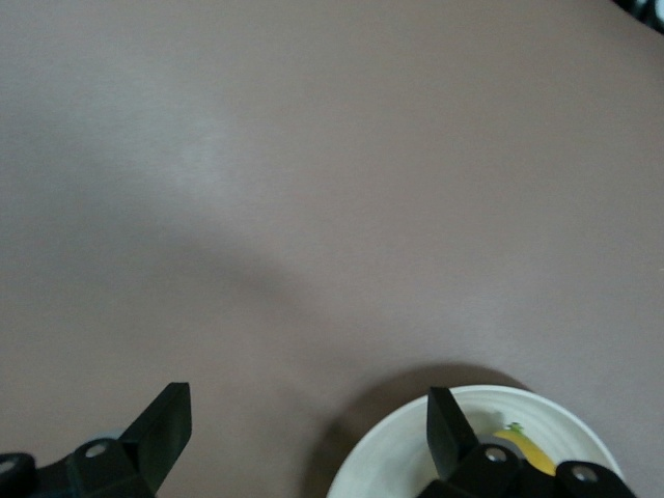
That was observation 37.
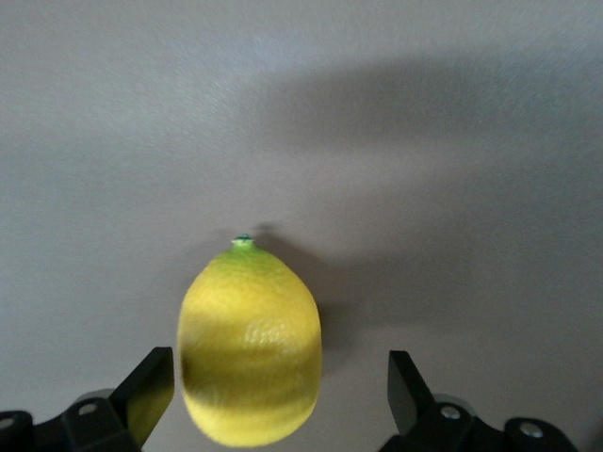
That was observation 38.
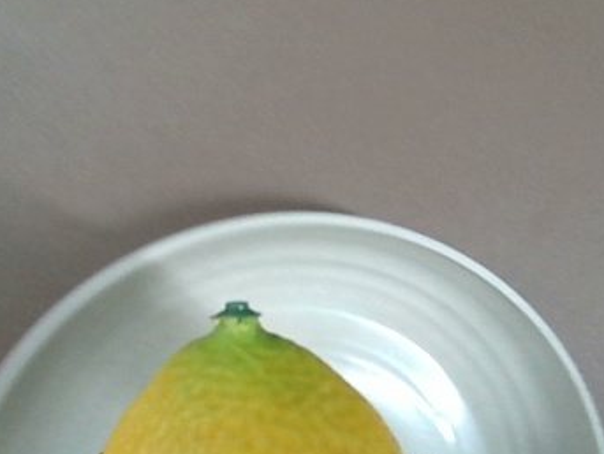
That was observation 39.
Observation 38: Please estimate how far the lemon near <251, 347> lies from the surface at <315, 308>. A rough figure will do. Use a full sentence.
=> distance from the lemon near <251, 347> to the surface at <315, 308> is roughly 4 centimeters
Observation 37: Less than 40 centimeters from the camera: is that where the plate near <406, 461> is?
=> Yes.
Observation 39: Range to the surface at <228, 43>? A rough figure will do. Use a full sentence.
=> From where the picture was taken, the surface at <228, 43> is about 21 centimeters away.
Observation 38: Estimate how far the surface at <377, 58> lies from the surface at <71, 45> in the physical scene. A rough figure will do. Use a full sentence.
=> From the surface at <71, 45> to the surface at <377, 58> it is 13 centimeters.
